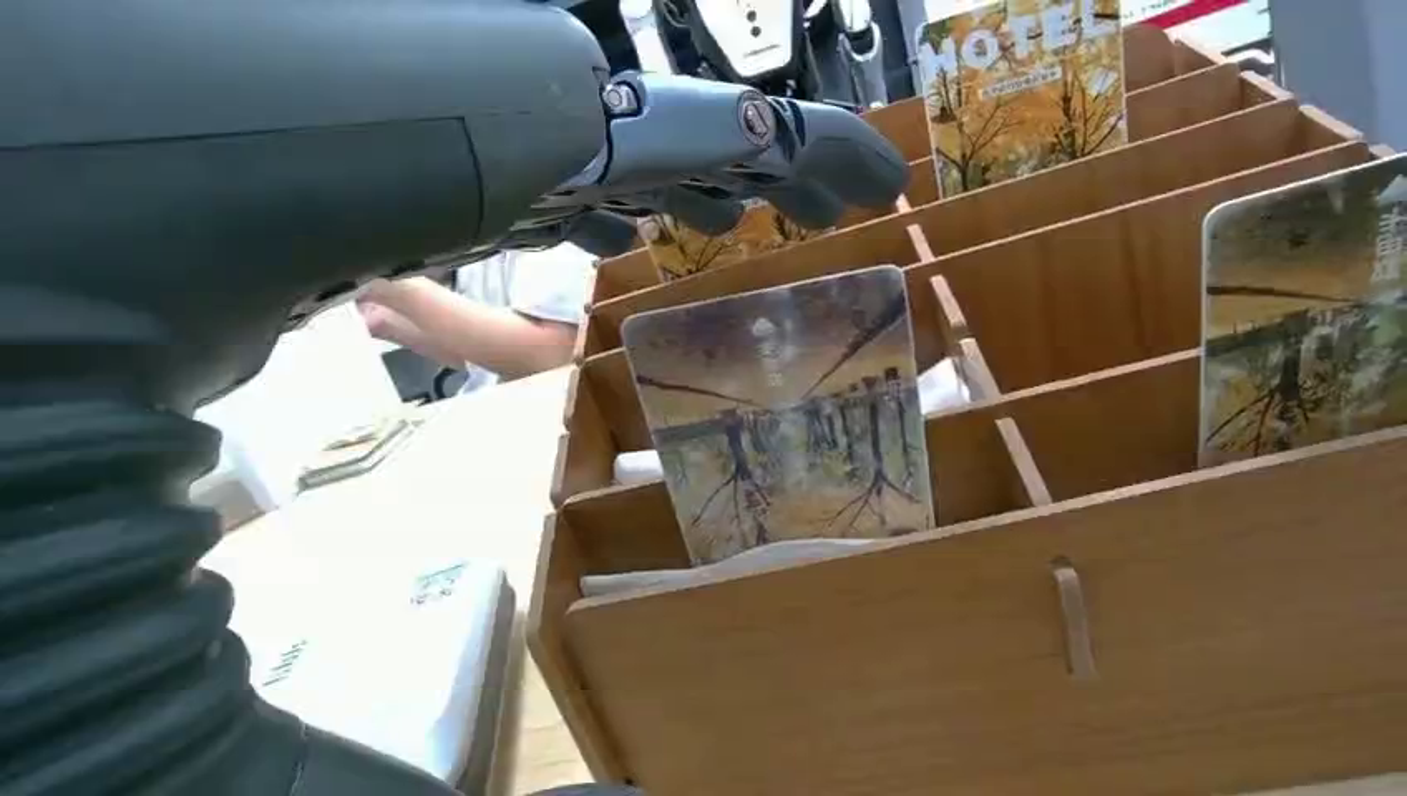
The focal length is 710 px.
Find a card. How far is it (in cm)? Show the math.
Pixel: (774, 373)
Edges: (656, 446), (917, 394)
Span in the image = √((917 - 656)² + (446 - 394)²) = 266 px
True span ≈ 4.9 cm
Distance = focal length × true span / span in the image = 710 × 4.9 / 266 = 13.1 cm
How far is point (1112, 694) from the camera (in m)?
0.12
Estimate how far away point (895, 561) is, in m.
0.12
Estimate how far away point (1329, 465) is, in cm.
10.7
